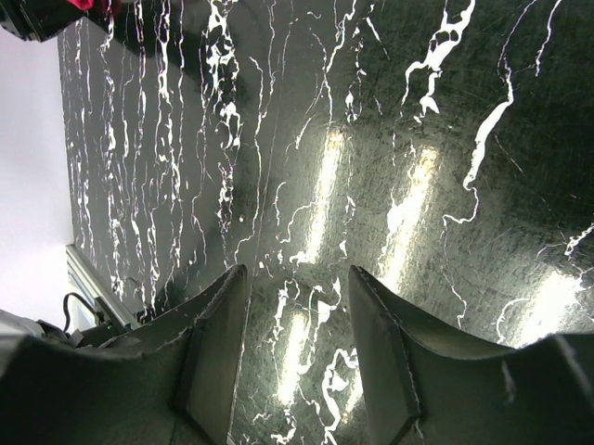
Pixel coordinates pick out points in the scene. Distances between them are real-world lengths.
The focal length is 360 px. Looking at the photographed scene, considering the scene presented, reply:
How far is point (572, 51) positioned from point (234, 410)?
0.454 metres

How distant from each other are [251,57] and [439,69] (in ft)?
0.547

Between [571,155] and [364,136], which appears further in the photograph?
[364,136]

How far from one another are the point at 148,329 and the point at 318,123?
215 millimetres

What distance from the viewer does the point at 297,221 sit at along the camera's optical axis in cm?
30.3

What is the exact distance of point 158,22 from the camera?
0.398 metres

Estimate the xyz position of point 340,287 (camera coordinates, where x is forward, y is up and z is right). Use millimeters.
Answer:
(283, -48, 31)

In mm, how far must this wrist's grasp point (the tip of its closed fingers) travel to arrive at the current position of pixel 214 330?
58

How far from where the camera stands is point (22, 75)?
26.23 inches

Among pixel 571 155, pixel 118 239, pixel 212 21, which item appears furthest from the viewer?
pixel 118 239

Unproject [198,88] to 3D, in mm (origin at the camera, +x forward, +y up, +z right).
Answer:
(367, 140, -104)

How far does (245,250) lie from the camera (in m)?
0.360

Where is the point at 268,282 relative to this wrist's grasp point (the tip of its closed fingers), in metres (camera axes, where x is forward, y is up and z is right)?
(0.195, -0.033, -0.028)

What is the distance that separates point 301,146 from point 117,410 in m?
0.250

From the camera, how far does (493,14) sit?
18.0cm

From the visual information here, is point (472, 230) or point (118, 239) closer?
point (472, 230)

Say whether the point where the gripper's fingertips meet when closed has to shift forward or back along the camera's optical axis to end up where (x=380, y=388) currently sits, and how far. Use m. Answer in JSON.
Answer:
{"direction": "back", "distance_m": 0.055}

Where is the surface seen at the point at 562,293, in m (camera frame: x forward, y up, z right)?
(0.181, -0.034, 0.132)

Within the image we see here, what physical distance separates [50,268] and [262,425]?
2.387 ft

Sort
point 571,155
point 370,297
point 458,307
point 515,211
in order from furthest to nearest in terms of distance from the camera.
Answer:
point 458,307
point 515,211
point 571,155
point 370,297

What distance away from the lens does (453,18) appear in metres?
0.193

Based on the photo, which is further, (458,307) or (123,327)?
(123,327)

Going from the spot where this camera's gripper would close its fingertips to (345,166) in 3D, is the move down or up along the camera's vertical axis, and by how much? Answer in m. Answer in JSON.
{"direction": "up", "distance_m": 0.062}

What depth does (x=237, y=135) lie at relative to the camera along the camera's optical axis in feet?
1.107

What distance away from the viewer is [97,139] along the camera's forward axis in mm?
589

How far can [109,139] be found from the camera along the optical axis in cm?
55.7

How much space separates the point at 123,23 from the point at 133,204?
0.240 m
